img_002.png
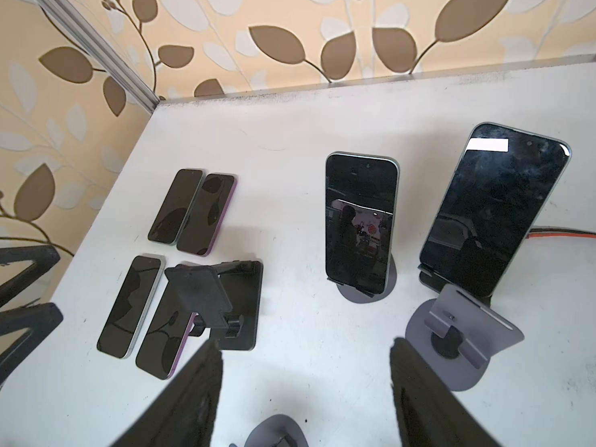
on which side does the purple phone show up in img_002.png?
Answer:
left
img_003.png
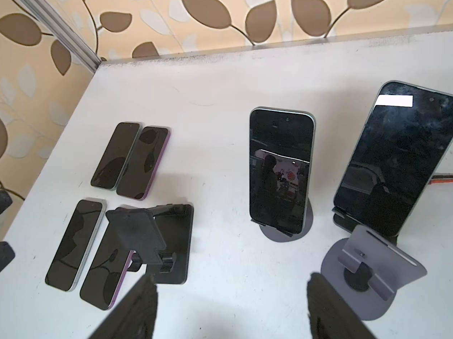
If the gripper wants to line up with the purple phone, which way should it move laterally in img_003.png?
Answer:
left
